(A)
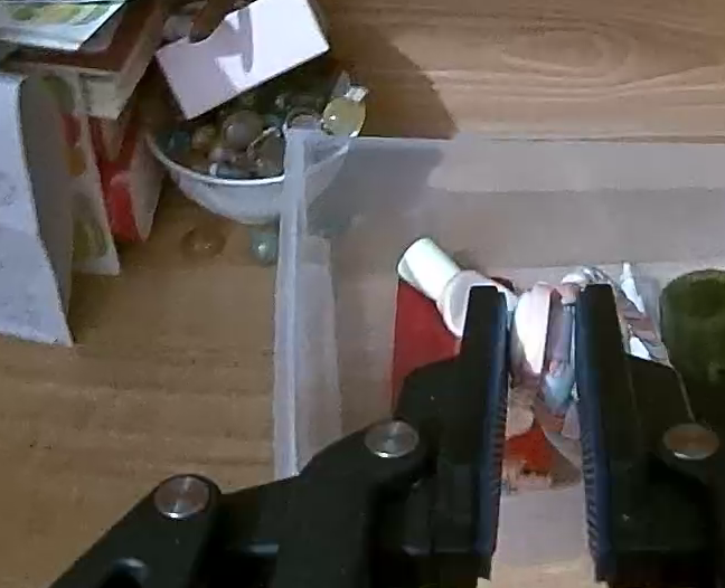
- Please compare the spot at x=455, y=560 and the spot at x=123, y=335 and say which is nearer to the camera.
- the spot at x=455, y=560
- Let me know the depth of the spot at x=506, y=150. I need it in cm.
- about 27.9 centimetres
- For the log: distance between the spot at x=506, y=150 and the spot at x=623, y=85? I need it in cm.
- about 15.5 centimetres
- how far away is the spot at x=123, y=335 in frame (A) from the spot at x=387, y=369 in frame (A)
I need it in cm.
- about 12.0 centimetres
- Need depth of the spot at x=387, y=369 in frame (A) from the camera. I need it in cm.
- about 29.2 centimetres
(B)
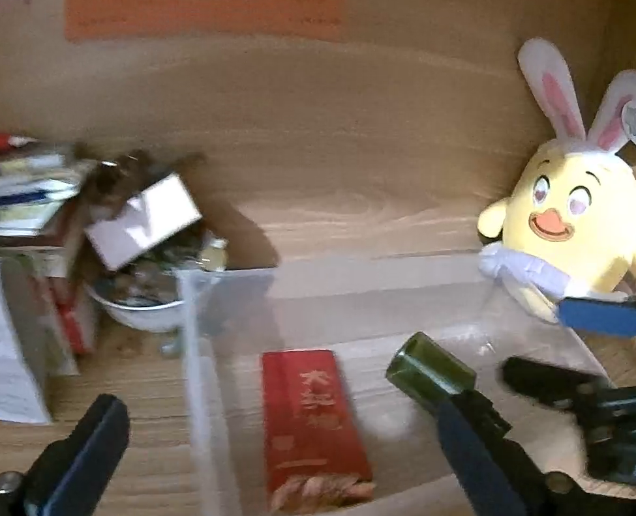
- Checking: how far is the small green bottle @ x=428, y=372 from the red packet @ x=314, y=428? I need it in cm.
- about 8.3 centimetres
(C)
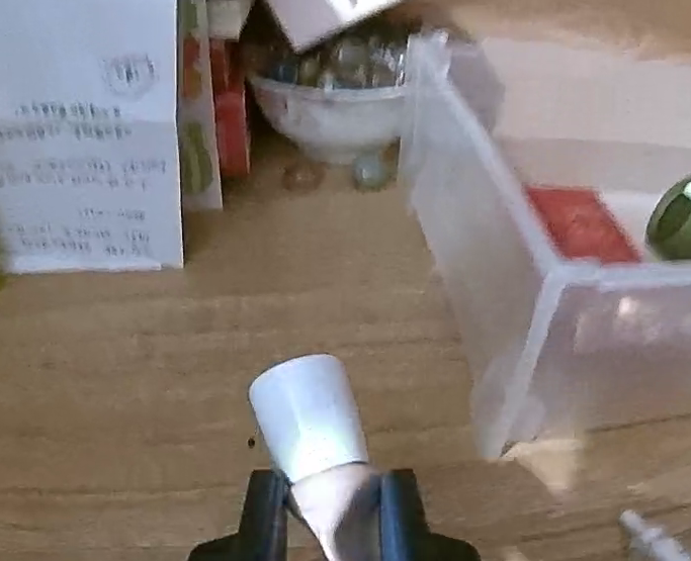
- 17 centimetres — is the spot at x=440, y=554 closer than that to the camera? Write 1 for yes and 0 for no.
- 1
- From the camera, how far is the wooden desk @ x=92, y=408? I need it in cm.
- about 20.1 centimetres
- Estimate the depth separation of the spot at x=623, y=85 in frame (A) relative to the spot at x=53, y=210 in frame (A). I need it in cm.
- about 12.0 centimetres
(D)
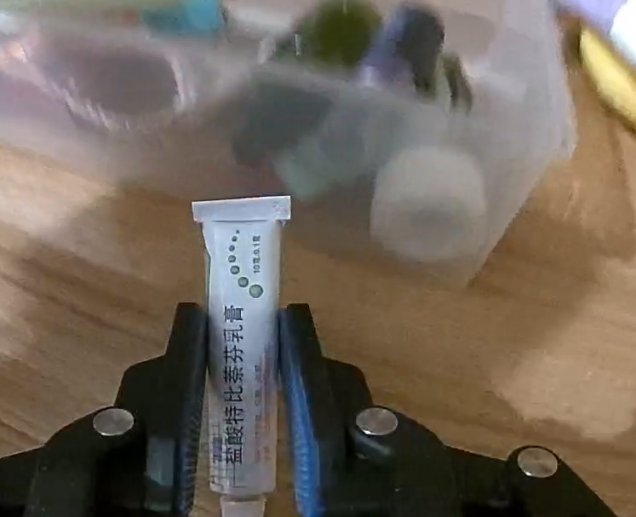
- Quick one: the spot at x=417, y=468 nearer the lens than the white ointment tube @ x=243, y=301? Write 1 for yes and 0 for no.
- 1
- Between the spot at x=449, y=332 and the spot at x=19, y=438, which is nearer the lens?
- the spot at x=19, y=438
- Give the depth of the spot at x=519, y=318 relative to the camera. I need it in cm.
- about 18.1 centimetres
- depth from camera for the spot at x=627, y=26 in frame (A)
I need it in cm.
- about 35.1 centimetres
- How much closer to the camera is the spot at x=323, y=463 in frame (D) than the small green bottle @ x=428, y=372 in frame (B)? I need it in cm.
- 17.2 centimetres
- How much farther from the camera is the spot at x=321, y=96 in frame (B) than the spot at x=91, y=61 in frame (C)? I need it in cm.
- 10.6 centimetres
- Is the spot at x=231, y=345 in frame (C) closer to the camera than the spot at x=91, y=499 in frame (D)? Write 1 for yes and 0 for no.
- 0
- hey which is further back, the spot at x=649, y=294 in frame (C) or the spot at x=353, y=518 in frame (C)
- the spot at x=649, y=294 in frame (C)
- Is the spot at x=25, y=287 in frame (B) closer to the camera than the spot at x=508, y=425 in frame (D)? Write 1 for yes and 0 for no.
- 0
